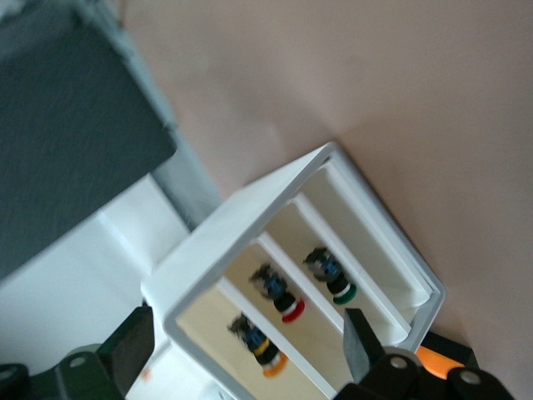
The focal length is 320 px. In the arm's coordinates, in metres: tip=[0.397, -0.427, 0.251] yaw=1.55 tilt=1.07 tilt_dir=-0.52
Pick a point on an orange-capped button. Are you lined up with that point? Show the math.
Orange-capped button: at (262, 353)
Where the gripper would land, going straight down: (451, 87)
Offset right in the image ~ -0.019 m
Offset up in the image ~ -0.238 m
Image right, in the arm's axes = (cos(yaw), sin(yaw)) = (cos(1.55), sin(1.55)) = (0.021, 1.000)
Image up, in the arm's axes = (-sin(yaw), cos(yaw)) = (-1.000, 0.021)
Move = offset right * image right + offset up * image up = -0.019 * (0.021, 1.000) + (-0.238) * (-1.000, 0.021) = (0.238, -0.024) m
Target = tip + move = (0.397, -0.427) + (0.238, -0.024) = (0.635, -0.451) m
Length of the move = sqrt(0.238**2 + (-0.024)**2) = 0.239 m
Lined up (within 0.02 m)? 0.239 >= 0.02, so no
